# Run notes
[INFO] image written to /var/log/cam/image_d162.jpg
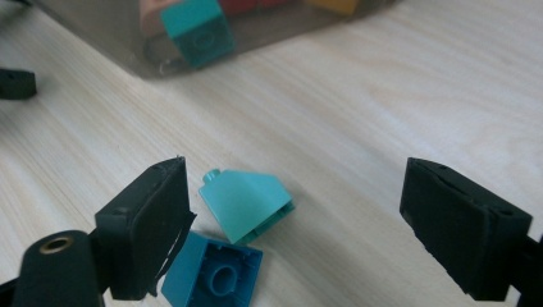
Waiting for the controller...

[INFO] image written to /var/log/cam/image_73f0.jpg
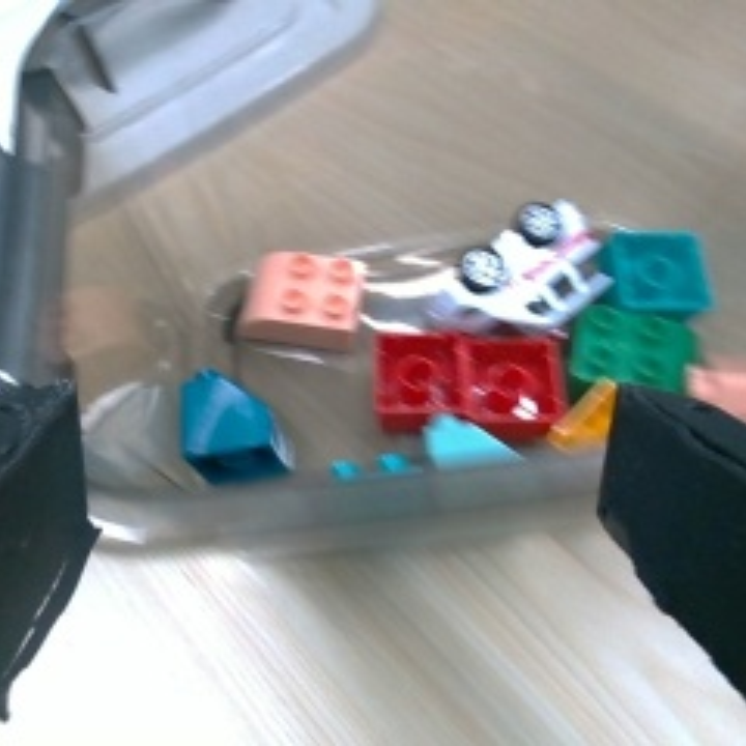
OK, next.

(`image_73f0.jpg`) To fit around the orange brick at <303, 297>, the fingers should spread 4.5 cm.
